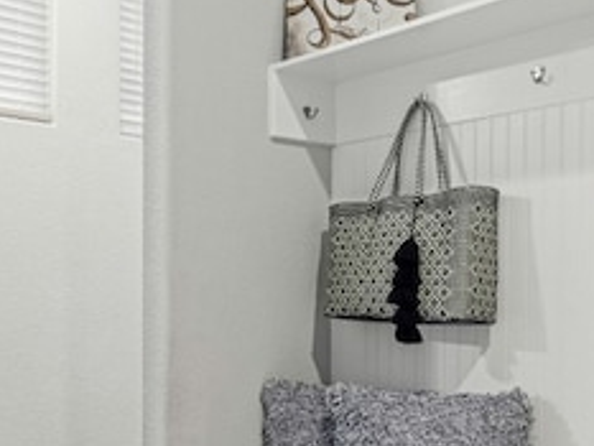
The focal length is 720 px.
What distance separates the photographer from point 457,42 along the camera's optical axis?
175 centimetres

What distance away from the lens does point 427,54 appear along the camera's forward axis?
1.83 m

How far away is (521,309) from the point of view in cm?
169

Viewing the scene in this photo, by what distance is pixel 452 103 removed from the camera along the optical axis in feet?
5.97

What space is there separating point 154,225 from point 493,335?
31.3 inches

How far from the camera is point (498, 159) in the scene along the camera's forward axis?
1.75 meters

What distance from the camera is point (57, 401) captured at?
2485 mm

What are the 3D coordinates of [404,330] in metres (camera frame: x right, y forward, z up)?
(0.22, 1.62, -0.23)

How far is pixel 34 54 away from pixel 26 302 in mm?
898

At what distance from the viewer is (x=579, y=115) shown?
164cm

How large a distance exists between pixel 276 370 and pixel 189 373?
27 cm

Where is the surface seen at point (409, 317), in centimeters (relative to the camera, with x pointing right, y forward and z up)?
(22, 161, -21)

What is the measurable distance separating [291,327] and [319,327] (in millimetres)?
110

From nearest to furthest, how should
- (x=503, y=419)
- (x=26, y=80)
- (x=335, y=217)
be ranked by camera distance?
(x=503, y=419) → (x=335, y=217) → (x=26, y=80)

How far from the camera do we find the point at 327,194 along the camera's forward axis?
6.55 ft

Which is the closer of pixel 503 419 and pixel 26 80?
pixel 503 419

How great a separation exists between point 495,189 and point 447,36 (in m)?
0.35

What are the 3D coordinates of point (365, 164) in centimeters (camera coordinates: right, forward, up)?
(16, 194, 14)

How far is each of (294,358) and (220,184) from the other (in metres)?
0.49

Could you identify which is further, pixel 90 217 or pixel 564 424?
pixel 90 217

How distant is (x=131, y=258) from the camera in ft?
9.03

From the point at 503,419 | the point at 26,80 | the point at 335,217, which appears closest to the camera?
the point at 503,419

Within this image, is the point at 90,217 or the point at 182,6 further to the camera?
the point at 90,217
